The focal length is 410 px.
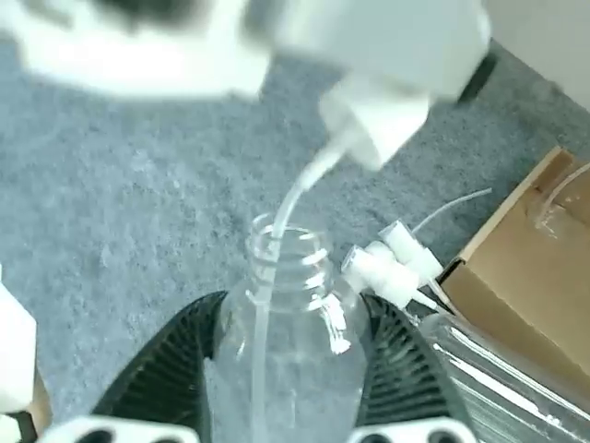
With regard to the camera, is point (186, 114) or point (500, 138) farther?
point (500, 138)

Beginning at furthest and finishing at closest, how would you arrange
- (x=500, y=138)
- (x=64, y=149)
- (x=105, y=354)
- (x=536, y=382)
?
(x=500, y=138)
(x=64, y=149)
(x=536, y=382)
(x=105, y=354)

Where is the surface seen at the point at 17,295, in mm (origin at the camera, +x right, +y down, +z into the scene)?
(-158, 40, 228)

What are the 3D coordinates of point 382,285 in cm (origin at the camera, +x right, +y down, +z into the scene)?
(4.4, 3.6, 23.5)

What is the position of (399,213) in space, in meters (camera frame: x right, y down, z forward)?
(0.070, -0.006, 0.307)

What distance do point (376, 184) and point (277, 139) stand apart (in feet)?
0.283

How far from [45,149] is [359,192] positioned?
22.2 cm

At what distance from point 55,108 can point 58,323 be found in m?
0.171

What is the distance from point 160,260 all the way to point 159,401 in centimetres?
18.4

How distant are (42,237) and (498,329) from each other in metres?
0.275

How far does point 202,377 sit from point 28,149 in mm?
266

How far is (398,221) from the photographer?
0.263 metres

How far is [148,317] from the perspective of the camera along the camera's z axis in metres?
0.233

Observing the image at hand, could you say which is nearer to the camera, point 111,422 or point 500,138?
point 111,422

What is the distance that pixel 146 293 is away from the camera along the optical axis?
240mm

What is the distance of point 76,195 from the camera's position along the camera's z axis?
10.61 inches

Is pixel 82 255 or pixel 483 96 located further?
pixel 483 96

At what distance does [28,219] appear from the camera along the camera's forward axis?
0.834 ft

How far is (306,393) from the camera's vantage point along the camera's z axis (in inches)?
3.98

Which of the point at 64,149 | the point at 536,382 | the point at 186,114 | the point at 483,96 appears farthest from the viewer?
the point at 483,96

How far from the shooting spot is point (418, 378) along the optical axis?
0.088 metres

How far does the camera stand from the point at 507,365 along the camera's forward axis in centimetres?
24.8

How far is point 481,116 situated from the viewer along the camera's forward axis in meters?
0.389
